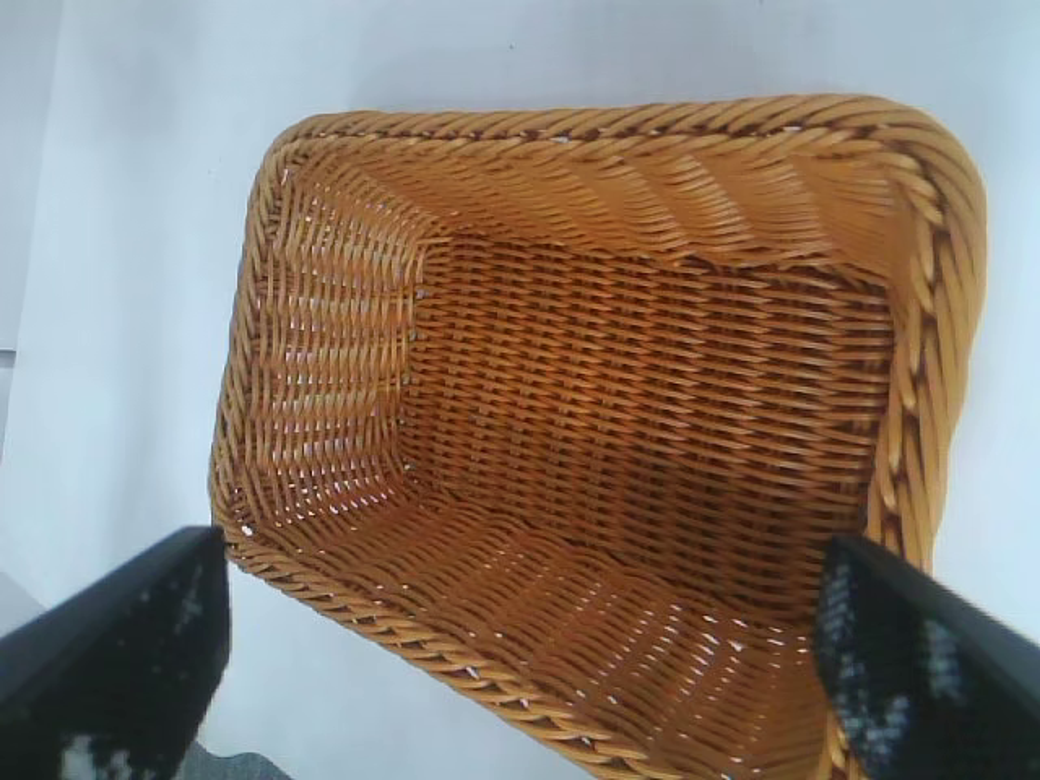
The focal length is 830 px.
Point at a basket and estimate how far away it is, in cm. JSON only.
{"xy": [618, 122], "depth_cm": 24.7}
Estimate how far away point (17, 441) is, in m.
0.636
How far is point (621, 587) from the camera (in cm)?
31.4
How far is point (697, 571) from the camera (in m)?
0.306
